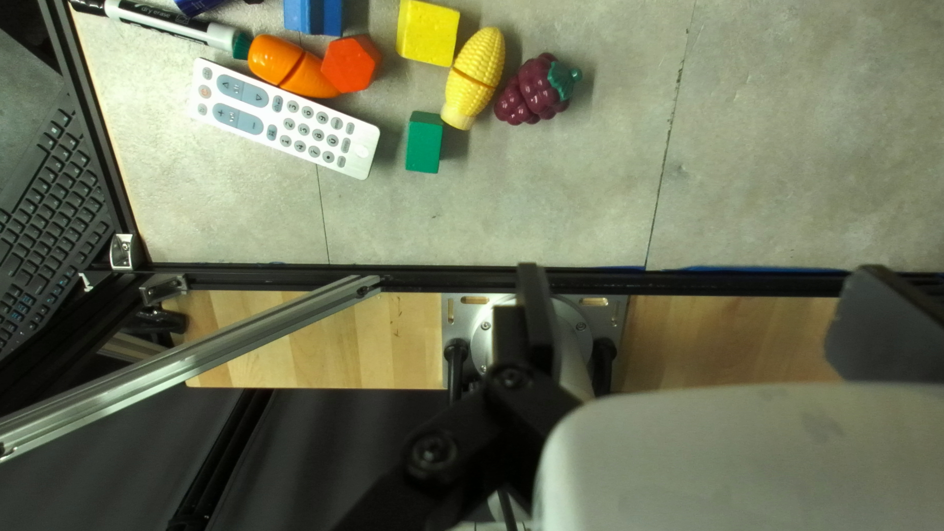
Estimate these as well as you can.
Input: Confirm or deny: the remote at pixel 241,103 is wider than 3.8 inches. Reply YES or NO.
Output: NO
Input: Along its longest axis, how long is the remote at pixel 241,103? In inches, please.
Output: approximately 5.9 inches
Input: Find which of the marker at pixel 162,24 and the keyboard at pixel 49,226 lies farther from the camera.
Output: the keyboard
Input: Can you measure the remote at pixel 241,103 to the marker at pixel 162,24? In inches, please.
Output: approximately 3.0 inches
